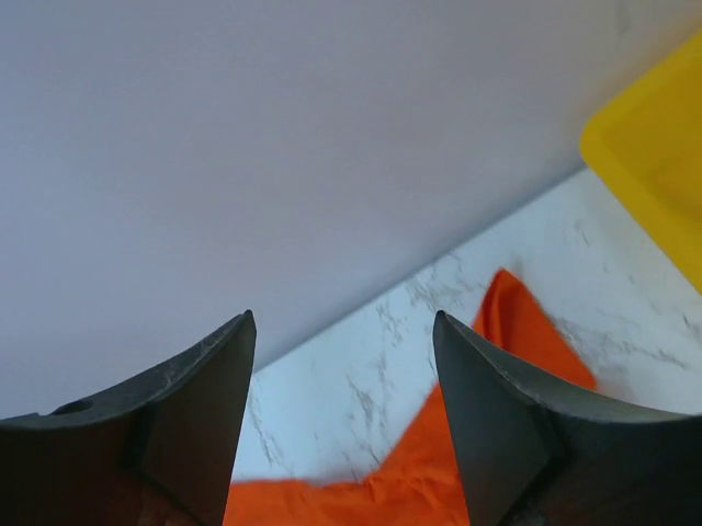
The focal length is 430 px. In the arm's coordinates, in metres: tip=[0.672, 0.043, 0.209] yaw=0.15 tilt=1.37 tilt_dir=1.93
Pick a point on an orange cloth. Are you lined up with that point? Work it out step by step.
Orange cloth: pixel (415, 487)
Spot straight below the gripper: (549, 380)
Offset right in the image ~ -0.100 m
Offset up in the image ~ -0.063 m
Image right, in the arm's axes = (cos(yaw), sin(yaw)) = (cos(0.15), sin(0.15)) = (0.989, 0.149)
Image up, in the arm's axes = (-sin(yaw), cos(yaw)) = (-0.149, 0.989)
Move = offset right * image right + offset up * image up = -0.100 * (0.989, 0.149) + (-0.063) * (-0.149, 0.989) = (-0.090, -0.077) m
Target = tip + move = (0.672, 0.043) + (-0.090, -0.077) = (0.582, -0.034) m
Length of the move = sqrt((-0.090)**2 + (-0.077)**2) = 0.118 m
Lined up (within 0.02 m)? 0.118 >= 0.02, so no
